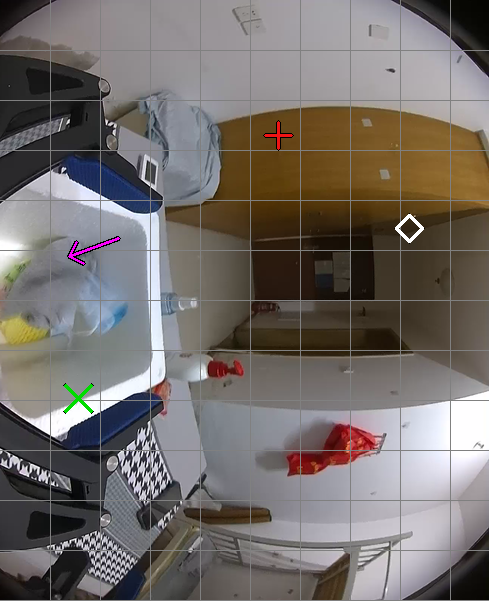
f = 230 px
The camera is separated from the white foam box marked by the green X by 0.4 feet.
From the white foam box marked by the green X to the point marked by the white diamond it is 10.6 feet.
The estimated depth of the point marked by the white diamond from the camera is 6.9 feet.
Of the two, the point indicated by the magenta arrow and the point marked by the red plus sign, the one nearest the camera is the point indicated by the magenta arrow.
